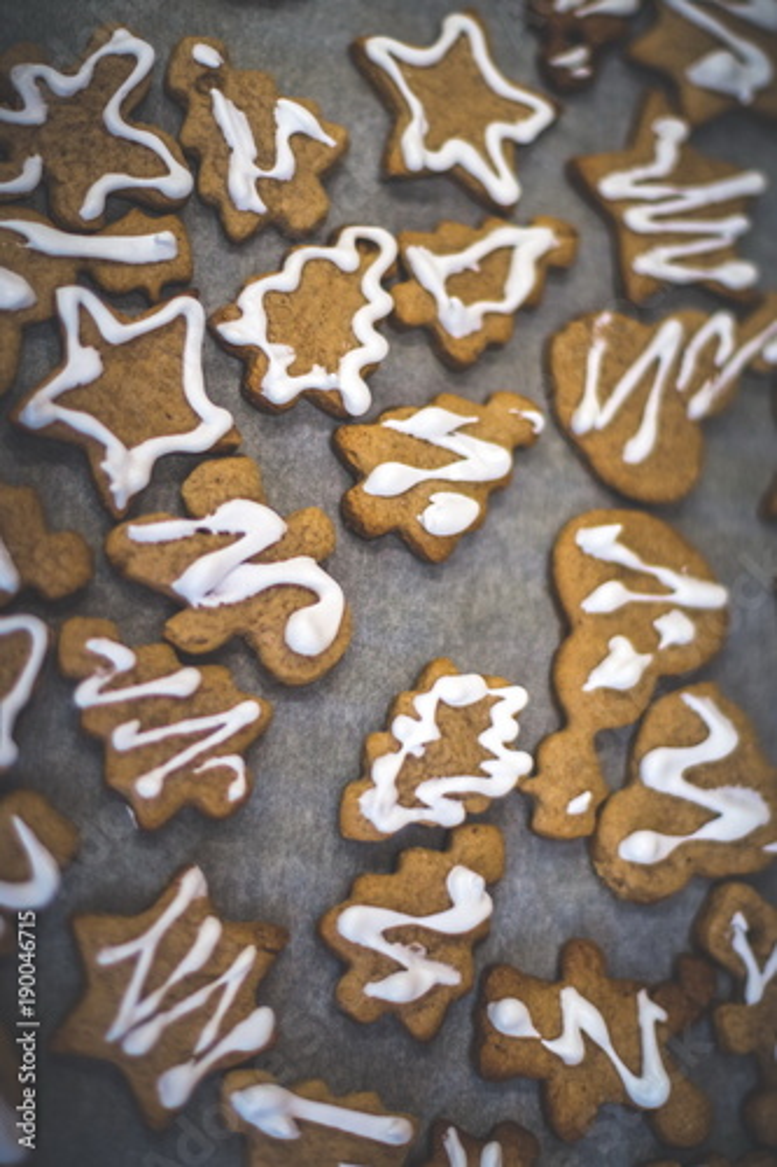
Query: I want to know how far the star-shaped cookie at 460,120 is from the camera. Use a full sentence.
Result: The star-shaped cookie at 460,120 appears at a camera distance of 46.7 cm.
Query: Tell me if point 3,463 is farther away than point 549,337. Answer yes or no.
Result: No
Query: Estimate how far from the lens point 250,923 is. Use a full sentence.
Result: The distance between the lens and point 250,923 is 41.0 cm.
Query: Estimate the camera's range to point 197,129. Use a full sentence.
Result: The depth of point 197,129 is 43.4 cm.
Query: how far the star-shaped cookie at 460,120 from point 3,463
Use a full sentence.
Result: The star-shaped cookie at 460,120 and point 3,463 are 16.4 cm apart.
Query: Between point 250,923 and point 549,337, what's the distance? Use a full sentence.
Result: The straight-line distance between point 250,923 and point 549,337 is 18.4 cm.
